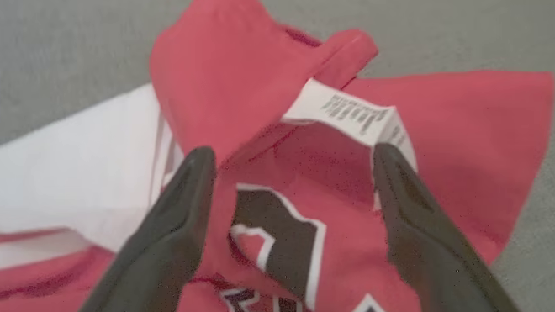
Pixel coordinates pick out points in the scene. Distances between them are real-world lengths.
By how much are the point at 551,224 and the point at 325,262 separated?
180 mm

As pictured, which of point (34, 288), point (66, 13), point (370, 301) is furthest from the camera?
point (66, 13)

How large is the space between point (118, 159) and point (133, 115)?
0.071 feet

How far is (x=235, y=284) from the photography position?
0.149 m

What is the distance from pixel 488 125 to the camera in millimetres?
143

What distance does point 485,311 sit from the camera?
0.212 feet

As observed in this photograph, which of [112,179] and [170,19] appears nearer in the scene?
[112,179]

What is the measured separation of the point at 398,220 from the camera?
0.083 m

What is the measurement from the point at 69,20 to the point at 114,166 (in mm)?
91

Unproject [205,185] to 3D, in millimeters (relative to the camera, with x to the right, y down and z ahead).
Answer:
(-16, 7, 94)

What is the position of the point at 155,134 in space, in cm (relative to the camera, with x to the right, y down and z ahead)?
(-5.1, -0.9, 17.5)

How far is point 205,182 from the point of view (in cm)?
9.4

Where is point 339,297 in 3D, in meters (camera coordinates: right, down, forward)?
(0.017, 0.039, 0.116)

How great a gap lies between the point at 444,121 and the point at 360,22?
0.442 feet

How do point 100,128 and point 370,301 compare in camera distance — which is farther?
point 100,128

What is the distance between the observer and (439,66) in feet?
0.849

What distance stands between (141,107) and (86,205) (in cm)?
4.8

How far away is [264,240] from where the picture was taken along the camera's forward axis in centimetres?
13.0

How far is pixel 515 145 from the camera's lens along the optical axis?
0.144m

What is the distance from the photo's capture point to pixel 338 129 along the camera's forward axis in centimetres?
13.4

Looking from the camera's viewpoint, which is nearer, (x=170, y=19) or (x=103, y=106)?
(x=103, y=106)

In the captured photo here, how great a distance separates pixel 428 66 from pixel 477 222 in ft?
0.410

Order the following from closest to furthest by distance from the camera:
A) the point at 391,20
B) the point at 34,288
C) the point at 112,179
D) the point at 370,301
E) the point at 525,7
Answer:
the point at 370,301
the point at 34,288
the point at 112,179
the point at 391,20
the point at 525,7
